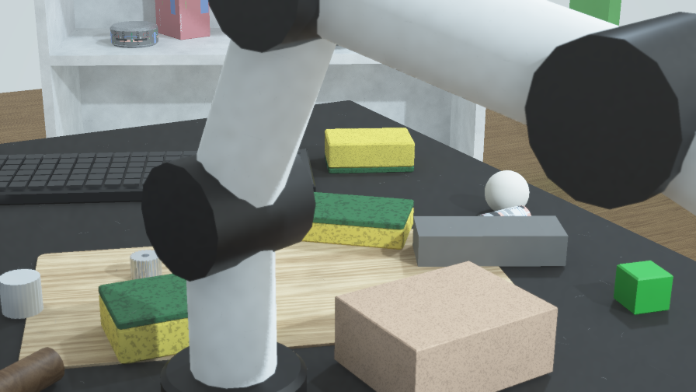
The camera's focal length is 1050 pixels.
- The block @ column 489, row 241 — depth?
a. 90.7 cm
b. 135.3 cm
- a
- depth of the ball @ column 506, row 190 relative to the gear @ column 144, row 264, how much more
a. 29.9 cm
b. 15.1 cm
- b
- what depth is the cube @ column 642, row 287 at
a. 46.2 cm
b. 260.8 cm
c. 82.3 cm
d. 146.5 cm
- c
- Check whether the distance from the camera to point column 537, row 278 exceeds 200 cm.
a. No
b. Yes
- a
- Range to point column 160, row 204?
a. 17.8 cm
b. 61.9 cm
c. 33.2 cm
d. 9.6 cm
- b
